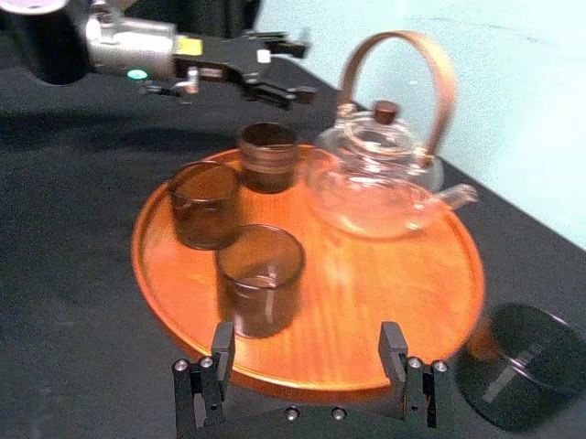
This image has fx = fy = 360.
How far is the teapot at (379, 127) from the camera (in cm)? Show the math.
Real size ≈ 18.7 cm
Edge pixels: (364, 42), (399, 235)
Apparent size = √((399 - 364)² + (235 - 42)²) = 196 px
Distance = focal length · real size / apparent size = 360 · 18.7 / 196 = 34.3 cm
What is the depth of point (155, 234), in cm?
34.7
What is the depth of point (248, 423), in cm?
12.0
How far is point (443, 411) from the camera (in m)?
0.139
